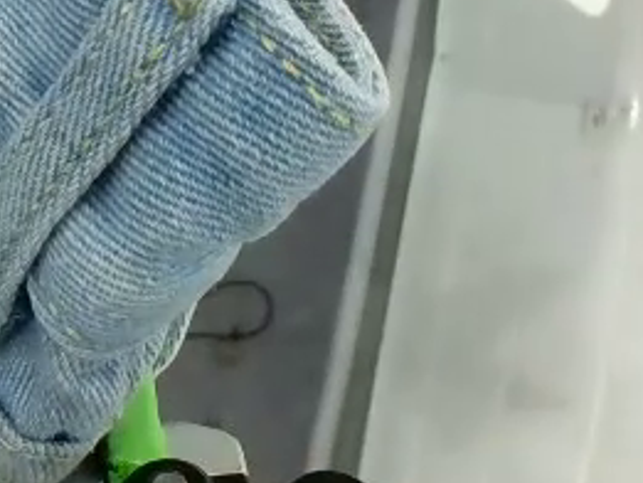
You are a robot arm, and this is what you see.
The point at x=432, y=235 sits deeper in the scene than the point at x=626, y=368, by 1.4 feet.
The distance from the camera to the point at x=417, y=18 is 6.6 feet.
Between the point at x=348, y=208 and the point at x=459, y=70, the distance is 1.3 feet.
Seen from the camera, the point at x=511, y=287 lies at a depth of 5.5 feet.
distance from the point at x=417, y=18 to the point at x=626, y=368 is roughly 3.1 feet
